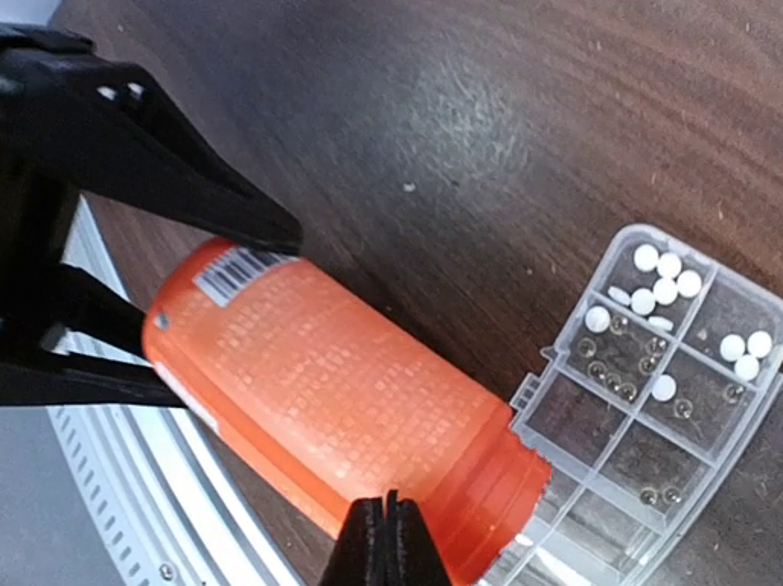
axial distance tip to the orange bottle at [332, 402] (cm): 2.1
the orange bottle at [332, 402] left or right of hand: left
